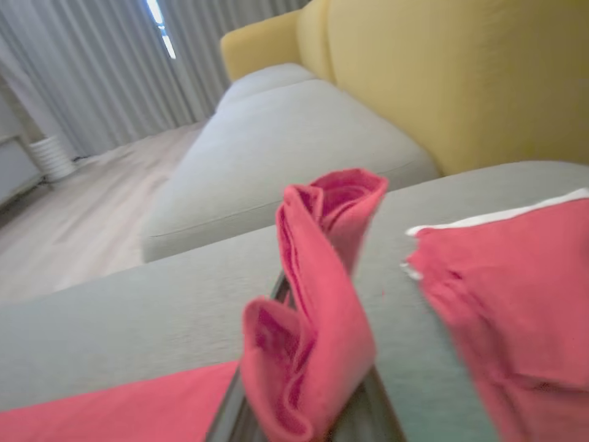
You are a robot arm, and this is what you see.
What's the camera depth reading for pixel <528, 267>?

161 mm.

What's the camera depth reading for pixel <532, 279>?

153 mm.

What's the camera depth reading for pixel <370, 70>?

842 mm.

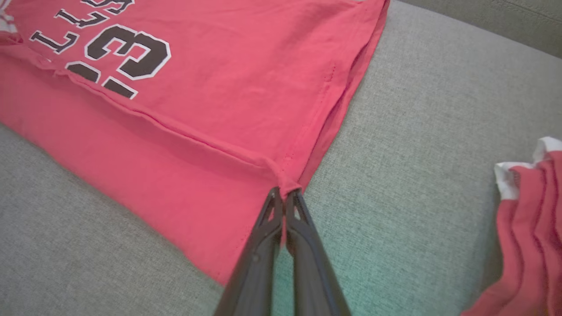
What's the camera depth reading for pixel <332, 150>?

144 mm.

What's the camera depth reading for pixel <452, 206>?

132 mm.

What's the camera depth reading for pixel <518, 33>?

268 mm.

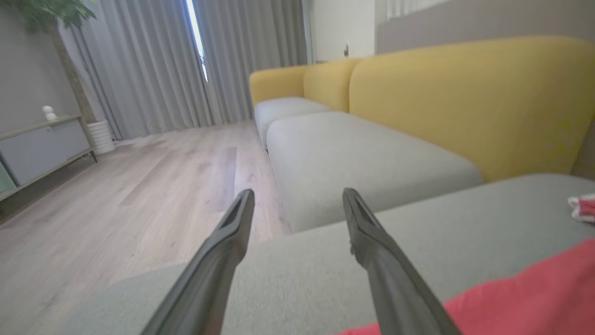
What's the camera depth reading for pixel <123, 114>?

3072 mm.

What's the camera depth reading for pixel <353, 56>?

2012 mm.

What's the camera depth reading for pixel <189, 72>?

3081 mm.

